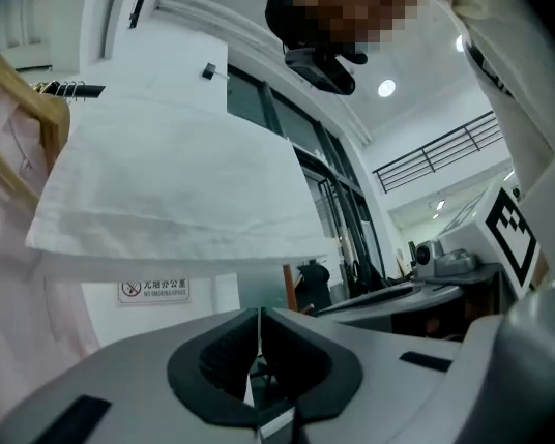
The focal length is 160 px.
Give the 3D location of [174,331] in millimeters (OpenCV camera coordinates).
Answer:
(-47, 51, 54)

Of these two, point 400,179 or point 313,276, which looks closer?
point 313,276

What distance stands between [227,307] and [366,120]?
20.069 feet

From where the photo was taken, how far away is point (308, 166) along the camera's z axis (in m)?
2.155

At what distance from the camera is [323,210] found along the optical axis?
6.951ft

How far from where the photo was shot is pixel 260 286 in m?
1.081

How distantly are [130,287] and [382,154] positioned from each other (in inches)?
249.69

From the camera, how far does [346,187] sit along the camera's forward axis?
9.855 feet

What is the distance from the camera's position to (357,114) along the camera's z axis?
4.145 metres

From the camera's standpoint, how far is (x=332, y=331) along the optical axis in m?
0.065

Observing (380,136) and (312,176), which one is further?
(380,136)

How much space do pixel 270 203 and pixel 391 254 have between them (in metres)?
4.032

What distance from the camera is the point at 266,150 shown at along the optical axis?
312 mm

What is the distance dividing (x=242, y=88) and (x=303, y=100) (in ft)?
5.059

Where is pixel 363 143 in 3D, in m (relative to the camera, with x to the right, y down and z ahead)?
(3.098, -2.798, 5.020)

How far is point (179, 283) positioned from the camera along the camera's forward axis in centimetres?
46.7

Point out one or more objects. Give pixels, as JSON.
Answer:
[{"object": "wooden hanger", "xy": [23, 85]}, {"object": "white cloth", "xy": [176, 176]}]

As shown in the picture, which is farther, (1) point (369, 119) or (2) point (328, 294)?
(1) point (369, 119)
